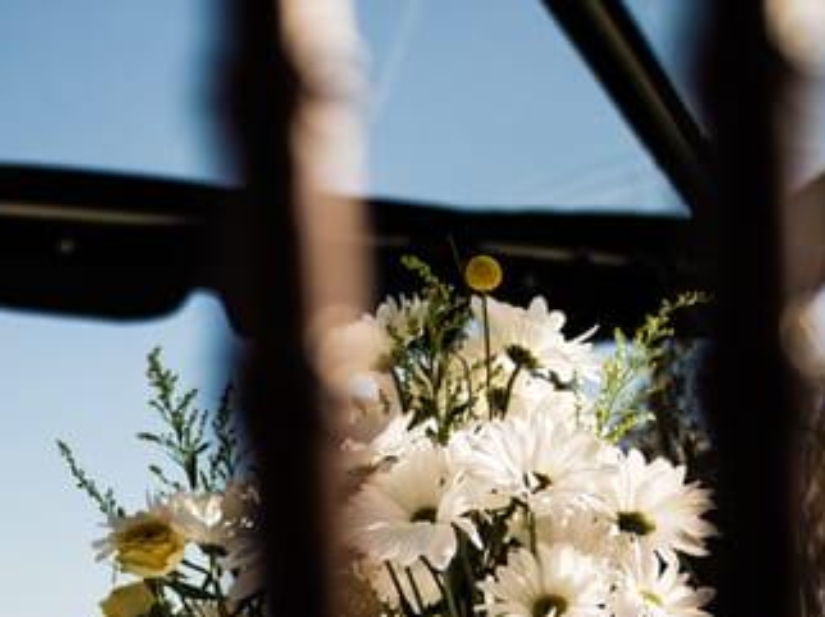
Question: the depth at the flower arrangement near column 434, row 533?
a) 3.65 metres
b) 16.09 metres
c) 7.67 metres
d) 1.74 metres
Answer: d

